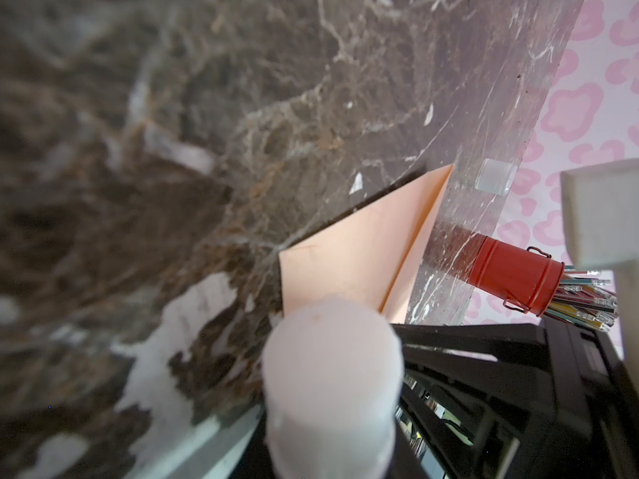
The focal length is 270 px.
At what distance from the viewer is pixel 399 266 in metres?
0.138

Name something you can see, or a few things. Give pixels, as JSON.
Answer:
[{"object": "envelope", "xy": [348, 256]}, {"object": "stick", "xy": [331, 373]}]

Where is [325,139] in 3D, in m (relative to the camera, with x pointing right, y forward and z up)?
(0.002, 0.069, 0.024)

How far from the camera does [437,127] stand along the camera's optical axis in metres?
0.122

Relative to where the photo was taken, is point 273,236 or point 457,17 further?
point 457,17

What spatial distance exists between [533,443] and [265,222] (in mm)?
80

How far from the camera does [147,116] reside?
39 millimetres

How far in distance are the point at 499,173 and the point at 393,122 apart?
0.181 metres

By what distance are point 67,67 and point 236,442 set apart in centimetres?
9.6

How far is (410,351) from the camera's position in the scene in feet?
0.437

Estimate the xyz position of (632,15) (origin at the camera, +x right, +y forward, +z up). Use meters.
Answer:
(0.483, 0.401, 0.322)

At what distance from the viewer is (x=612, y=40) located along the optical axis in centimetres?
42.1

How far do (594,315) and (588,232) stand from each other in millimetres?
434

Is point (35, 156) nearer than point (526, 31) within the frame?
Yes

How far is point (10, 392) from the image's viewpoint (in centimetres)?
3.8

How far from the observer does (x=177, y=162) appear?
4.4 centimetres

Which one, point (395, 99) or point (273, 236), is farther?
point (395, 99)

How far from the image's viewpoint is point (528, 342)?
0.119 meters
